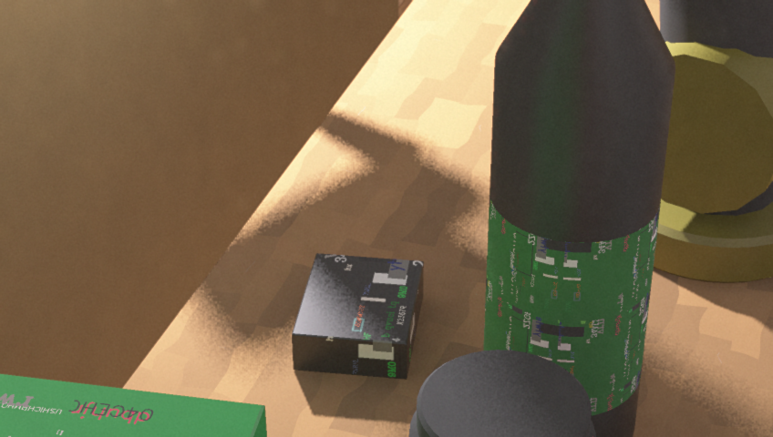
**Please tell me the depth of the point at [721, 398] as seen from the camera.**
89.1 cm

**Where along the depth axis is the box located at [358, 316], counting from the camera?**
91.1 cm

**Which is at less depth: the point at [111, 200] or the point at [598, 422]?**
the point at [598, 422]

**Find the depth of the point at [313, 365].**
90.9 cm

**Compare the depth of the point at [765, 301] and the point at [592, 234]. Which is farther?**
the point at [765, 301]

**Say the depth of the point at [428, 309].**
96.2 cm

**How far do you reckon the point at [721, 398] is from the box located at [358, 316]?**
21.8 cm

